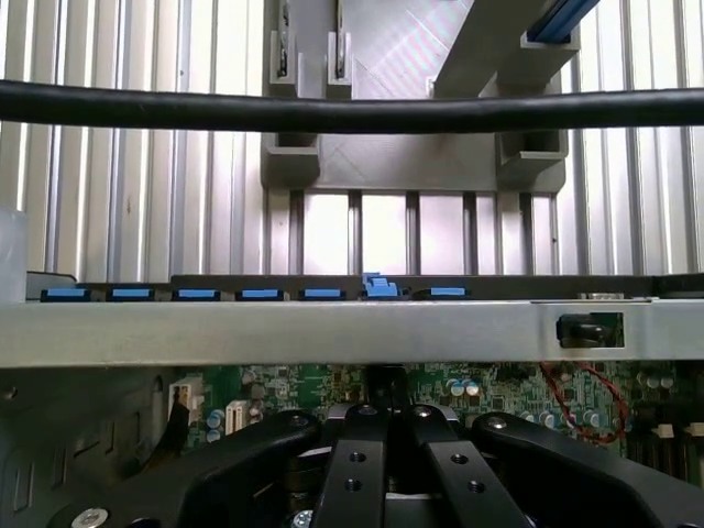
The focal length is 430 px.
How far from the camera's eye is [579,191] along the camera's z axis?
0.995 ft

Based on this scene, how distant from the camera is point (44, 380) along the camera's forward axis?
0.145 meters

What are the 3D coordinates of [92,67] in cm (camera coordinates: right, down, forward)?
(-17.5, -13.7, 29.0)

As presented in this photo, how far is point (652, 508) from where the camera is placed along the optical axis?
72mm

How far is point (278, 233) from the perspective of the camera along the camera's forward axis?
289 millimetres

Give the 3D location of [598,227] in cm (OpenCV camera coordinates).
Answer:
(17.4, -2.9, 30.2)

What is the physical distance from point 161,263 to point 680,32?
0.409 metres

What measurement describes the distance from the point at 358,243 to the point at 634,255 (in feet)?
0.639

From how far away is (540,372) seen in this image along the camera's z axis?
10.61 inches

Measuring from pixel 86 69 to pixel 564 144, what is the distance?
0.316 meters

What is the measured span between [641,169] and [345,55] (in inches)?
8.83

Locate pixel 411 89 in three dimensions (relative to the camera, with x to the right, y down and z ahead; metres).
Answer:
(0.041, -0.122, 0.294)

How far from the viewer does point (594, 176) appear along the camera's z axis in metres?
0.305

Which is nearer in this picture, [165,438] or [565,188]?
[165,438]

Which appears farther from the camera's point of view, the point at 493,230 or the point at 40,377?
the point at 493,230

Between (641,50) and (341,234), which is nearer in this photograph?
(341,234)

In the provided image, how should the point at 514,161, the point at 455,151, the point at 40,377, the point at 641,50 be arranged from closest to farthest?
the point at 40,377 < the point at 514,161 < the point at 455,151 < the point at 641,50

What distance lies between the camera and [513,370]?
10.56 inches

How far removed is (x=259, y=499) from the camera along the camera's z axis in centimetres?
9.8

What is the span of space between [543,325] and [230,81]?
10.43 inches

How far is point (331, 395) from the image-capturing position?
0.866 ft

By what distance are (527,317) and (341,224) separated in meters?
0.186

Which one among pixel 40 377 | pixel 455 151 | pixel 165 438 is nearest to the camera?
pixel 40 377
